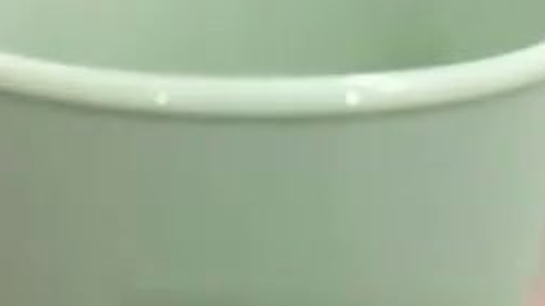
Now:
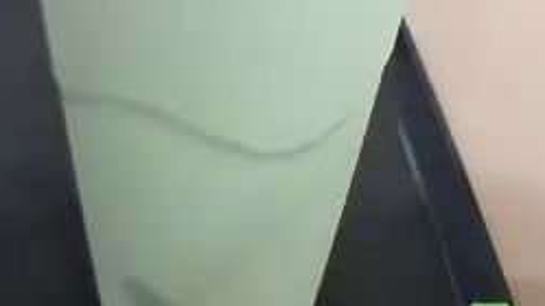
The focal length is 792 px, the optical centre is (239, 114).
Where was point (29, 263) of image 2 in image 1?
out of view
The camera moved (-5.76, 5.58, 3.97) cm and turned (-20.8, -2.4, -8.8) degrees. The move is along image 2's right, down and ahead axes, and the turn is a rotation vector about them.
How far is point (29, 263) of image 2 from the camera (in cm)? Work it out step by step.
Match in image 1: out of view, so can't triangulate
Estimated depth ~ 26.9 cm
